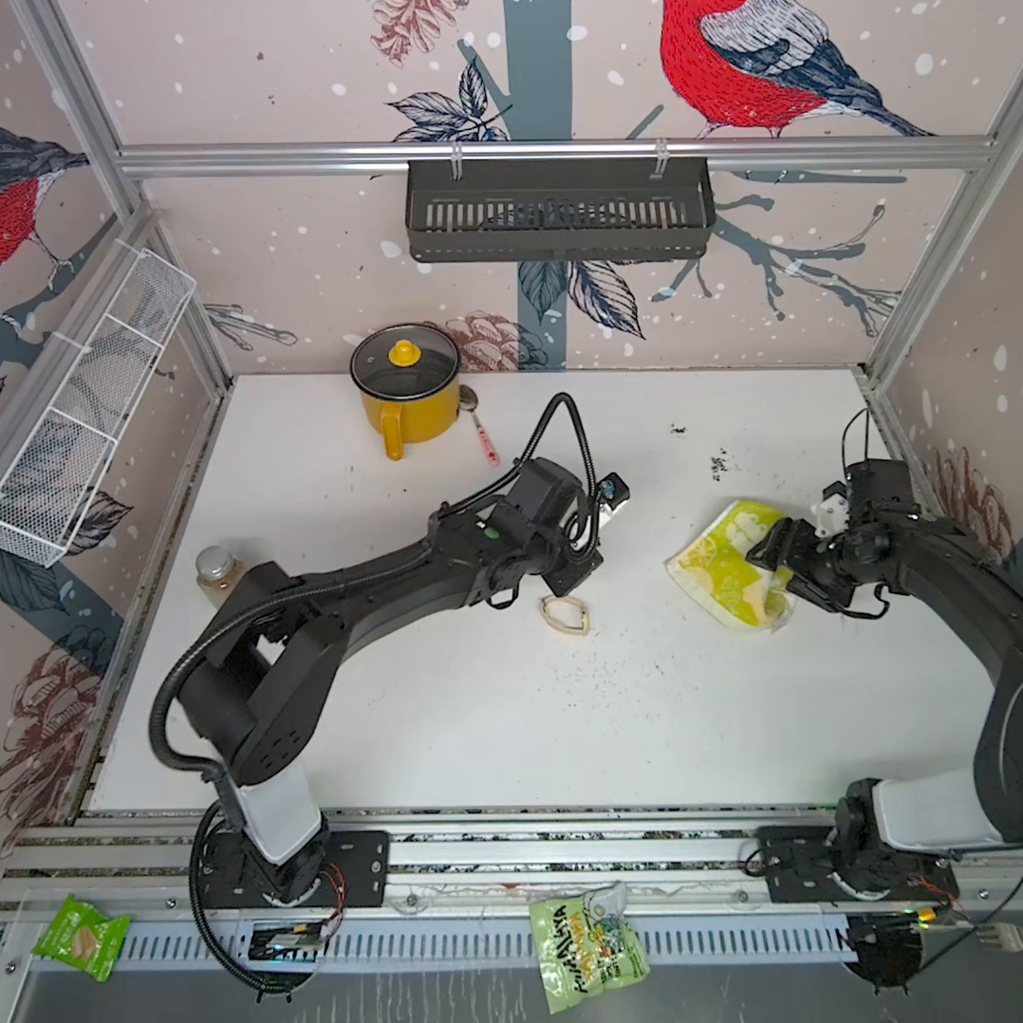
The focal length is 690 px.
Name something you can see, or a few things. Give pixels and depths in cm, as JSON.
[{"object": "yellow pot with lid", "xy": [406, 375], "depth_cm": 110.4}, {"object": "pink handled spoon", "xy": [468, 398], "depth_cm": 118.7}, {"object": "black hanging wire basket", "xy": [554, 213], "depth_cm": 106.2}]
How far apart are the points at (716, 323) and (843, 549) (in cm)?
54.9
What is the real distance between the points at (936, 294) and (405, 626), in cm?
101.2
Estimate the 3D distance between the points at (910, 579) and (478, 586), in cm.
39.2
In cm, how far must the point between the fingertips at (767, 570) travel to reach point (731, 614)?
7.4
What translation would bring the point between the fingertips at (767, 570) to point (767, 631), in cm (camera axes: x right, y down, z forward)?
0.9, 8.6, 2.3
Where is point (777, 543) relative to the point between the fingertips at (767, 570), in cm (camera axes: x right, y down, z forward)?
-1.7, -4.9, -7.9
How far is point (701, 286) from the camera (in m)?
1.15
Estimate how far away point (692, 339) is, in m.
1.23
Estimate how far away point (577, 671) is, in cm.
88.9
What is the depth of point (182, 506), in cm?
112.1
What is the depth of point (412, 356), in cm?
107.6
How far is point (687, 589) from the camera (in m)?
0.96
